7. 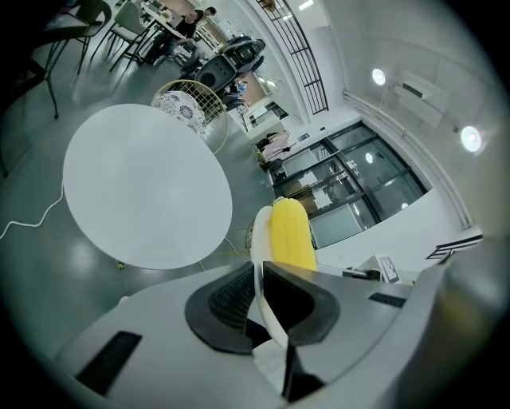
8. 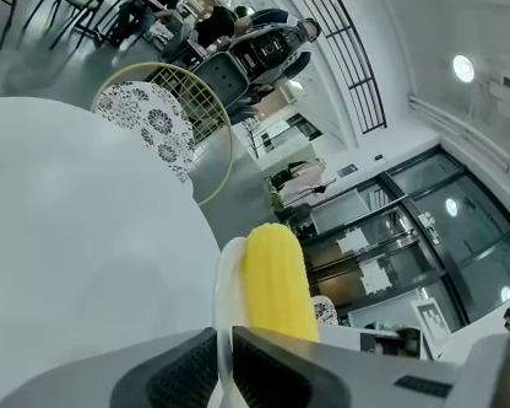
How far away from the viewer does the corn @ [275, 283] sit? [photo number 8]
0.4 ft

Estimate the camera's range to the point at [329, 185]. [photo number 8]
13.6 ft

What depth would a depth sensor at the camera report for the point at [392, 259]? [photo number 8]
9.4 ft

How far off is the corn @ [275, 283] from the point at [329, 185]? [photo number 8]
14.3 ft

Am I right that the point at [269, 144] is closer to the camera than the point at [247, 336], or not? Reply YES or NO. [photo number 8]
NO

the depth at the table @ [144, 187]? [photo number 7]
0.7 ft

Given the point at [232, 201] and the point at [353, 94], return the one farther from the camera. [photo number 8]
The point at [353, 94]

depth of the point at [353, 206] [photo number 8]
13.0 ft

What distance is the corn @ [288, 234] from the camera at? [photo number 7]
0.4 ft

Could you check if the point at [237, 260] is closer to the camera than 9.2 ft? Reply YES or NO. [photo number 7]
YES

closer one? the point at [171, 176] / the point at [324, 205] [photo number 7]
The point at [171, 176]

